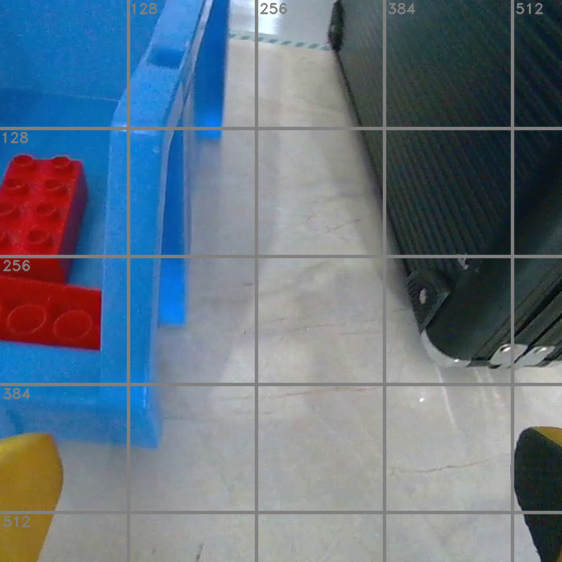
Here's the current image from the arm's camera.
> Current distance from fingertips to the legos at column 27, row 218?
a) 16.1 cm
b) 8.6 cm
a
